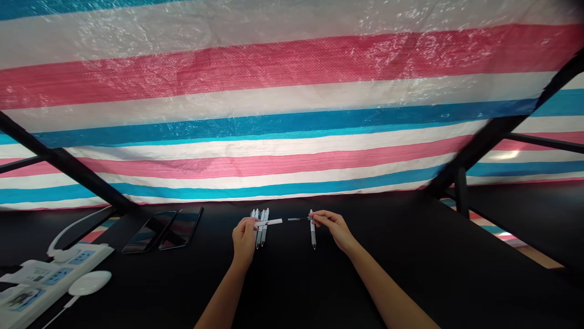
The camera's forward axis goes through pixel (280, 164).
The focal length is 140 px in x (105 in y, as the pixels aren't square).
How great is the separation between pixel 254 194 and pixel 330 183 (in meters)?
0.25

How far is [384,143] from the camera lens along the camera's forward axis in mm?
348

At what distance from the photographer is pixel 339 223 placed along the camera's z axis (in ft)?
1.10

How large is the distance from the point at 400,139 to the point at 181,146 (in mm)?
539

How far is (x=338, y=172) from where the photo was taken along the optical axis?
0.41m

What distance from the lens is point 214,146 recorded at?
0.35m

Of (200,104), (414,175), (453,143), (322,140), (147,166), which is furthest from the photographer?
(414,175)

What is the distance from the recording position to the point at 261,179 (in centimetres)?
40.1

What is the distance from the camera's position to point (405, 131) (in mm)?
336

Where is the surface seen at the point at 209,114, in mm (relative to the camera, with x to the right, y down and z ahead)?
(-138, -130, 279)

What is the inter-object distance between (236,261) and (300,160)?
1.042 ft

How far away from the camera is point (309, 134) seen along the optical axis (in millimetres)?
315

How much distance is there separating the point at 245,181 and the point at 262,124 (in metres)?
0.21

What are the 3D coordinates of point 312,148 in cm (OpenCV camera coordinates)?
(7.7, -5.3, 34.1)

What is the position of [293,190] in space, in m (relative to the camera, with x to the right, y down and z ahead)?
(0.044, 0.109, 0.463)

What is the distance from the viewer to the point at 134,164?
14.48 inches

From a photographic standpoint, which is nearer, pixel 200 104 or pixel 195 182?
pixel 200 104

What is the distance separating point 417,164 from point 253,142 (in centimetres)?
50.1

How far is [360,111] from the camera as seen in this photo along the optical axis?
28.3 cm

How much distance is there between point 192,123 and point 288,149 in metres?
0.22

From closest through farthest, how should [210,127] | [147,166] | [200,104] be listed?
1. [200,104]
2. [210,127]
3. [147,166]

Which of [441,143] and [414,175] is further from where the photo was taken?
[414,175]

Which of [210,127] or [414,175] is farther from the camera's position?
[414,175]
